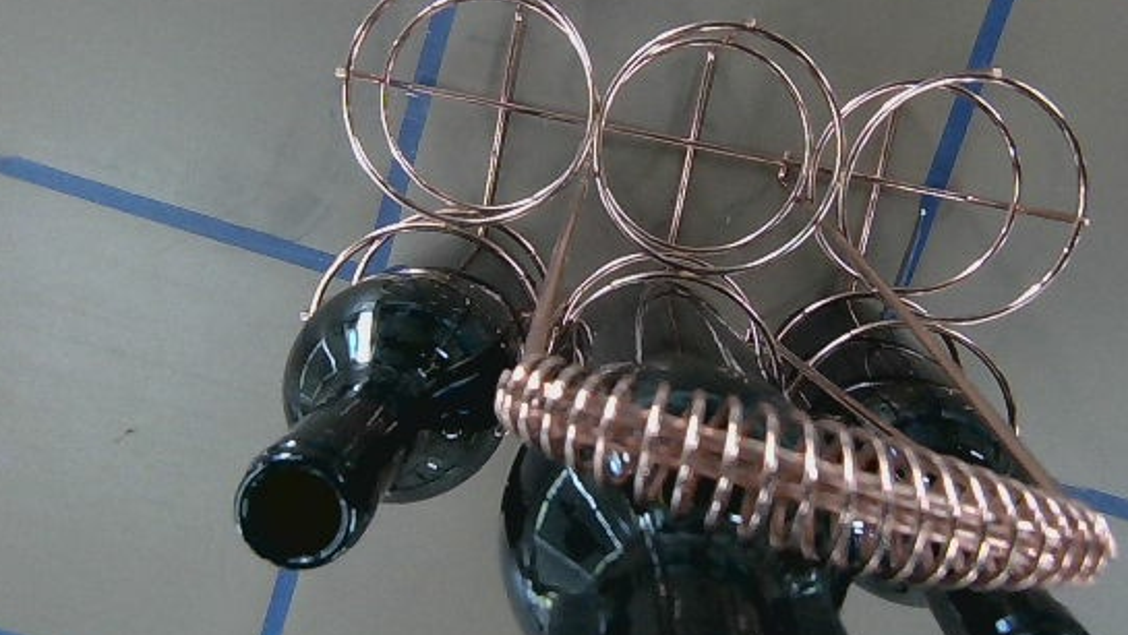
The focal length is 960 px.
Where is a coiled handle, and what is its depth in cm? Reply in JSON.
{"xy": [802, 466], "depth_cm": 13.6}
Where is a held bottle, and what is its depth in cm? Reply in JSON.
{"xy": [636, 569], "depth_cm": 14.9}
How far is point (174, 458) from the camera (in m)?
0.469
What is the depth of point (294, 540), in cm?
20.6
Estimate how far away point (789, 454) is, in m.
0.137
